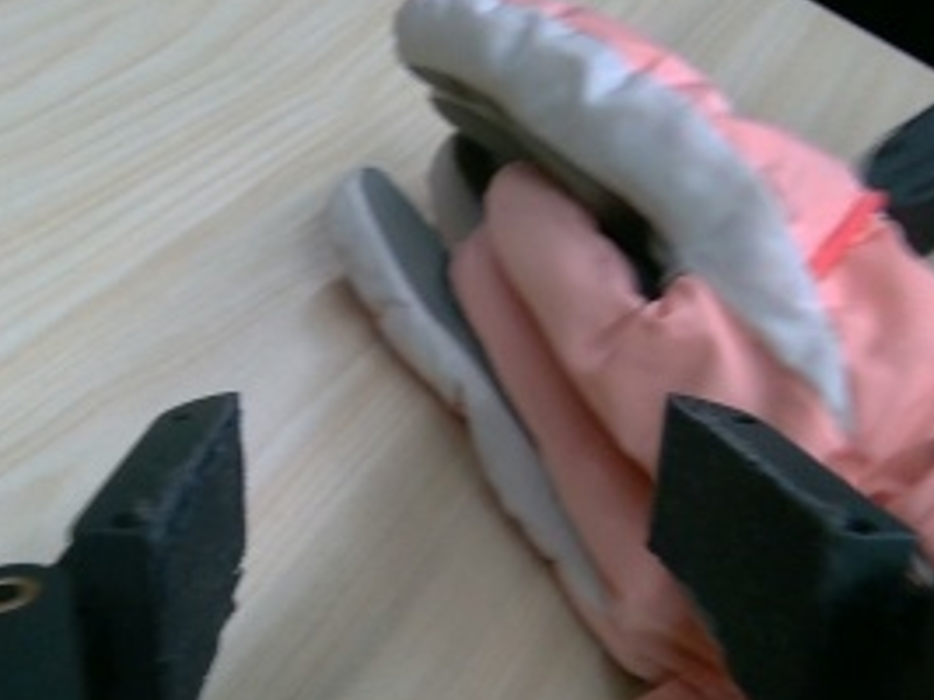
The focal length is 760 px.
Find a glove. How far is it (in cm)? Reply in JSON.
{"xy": [802, 327], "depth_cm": 12.7}
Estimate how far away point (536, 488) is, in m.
0.177
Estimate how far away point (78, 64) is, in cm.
23.8
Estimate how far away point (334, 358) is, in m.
0.199
